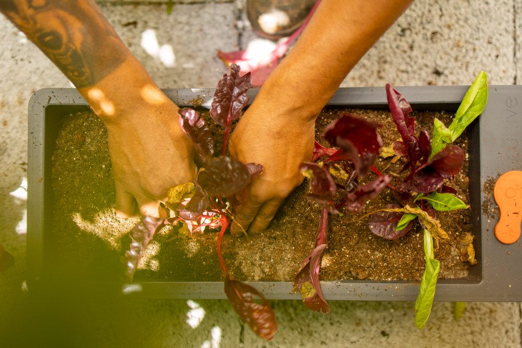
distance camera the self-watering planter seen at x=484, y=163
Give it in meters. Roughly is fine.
0.66 m
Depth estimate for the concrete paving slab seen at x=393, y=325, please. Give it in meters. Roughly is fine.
0.83 m
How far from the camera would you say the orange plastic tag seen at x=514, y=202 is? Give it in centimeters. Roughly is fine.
65 cm
